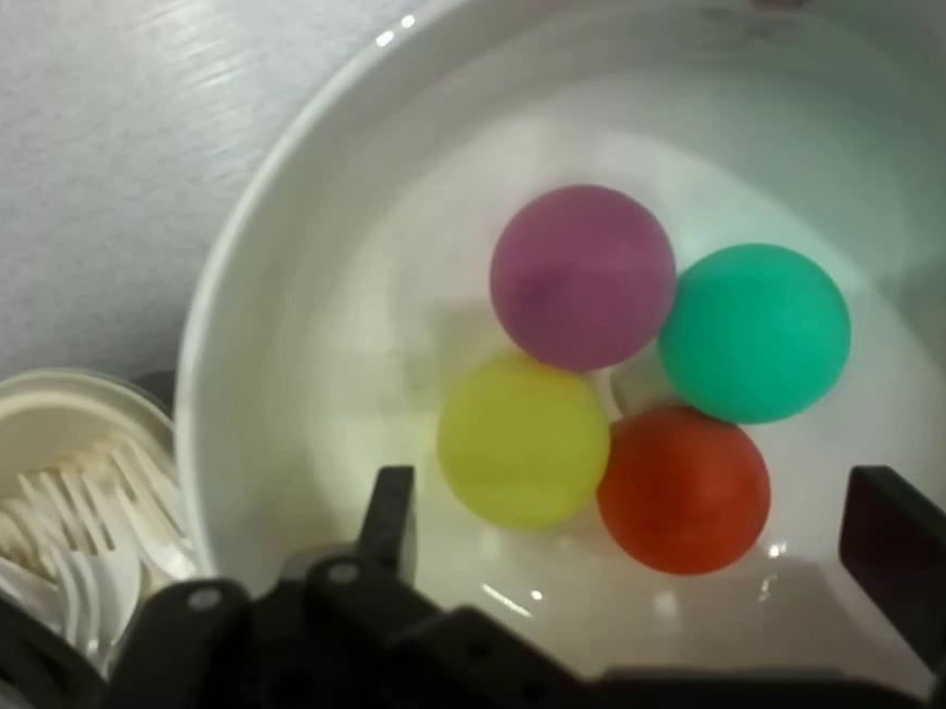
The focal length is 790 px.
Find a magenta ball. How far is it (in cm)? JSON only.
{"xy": [582, 277], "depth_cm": 16.0}
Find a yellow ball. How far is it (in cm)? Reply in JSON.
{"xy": [524, 423], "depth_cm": 17.5}
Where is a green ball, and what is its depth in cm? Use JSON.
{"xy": [755, 333], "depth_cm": 16.1}
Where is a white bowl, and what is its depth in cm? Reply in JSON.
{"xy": [914, 138], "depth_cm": 15.3}
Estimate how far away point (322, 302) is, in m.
0.171
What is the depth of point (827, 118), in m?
0.161
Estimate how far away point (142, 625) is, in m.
0.104
